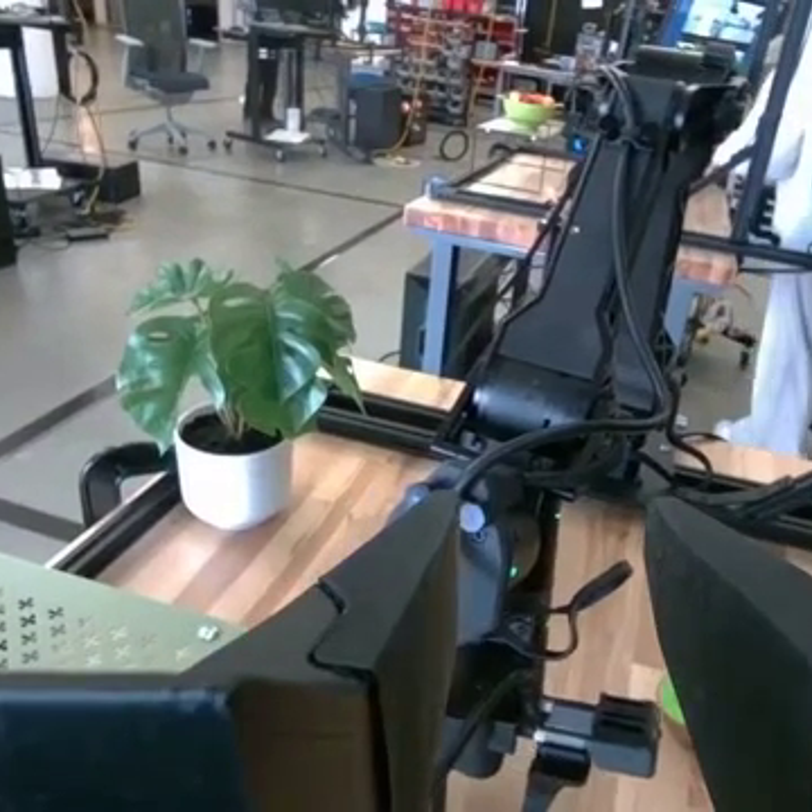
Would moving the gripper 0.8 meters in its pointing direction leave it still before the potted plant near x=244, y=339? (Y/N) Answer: N.
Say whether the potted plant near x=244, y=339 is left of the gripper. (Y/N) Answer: Y.
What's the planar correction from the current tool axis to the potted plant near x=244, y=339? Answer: Left: 0.179 meters; down: 0.069 meters.
